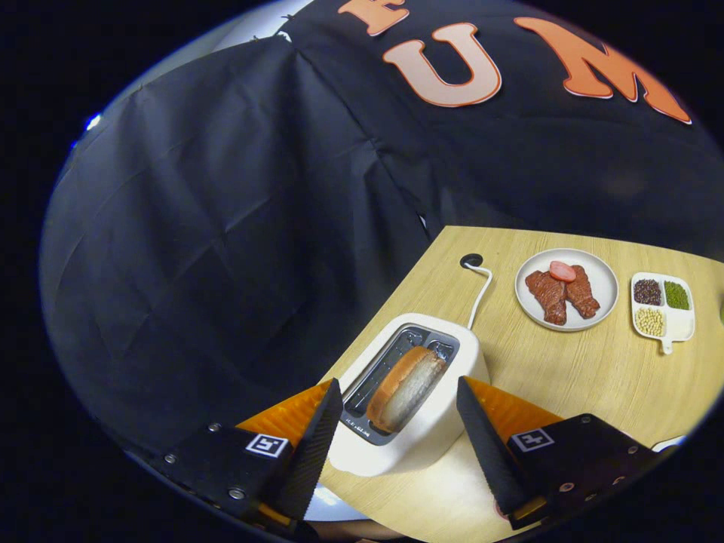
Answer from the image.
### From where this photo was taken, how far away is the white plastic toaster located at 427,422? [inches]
6.6 in

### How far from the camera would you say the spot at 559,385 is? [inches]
9.2 in

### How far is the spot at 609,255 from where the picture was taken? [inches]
12.9 in

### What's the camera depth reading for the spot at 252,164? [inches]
26.7 in

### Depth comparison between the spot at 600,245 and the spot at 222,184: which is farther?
the spot at 222,184

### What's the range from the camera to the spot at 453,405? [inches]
7.0 in

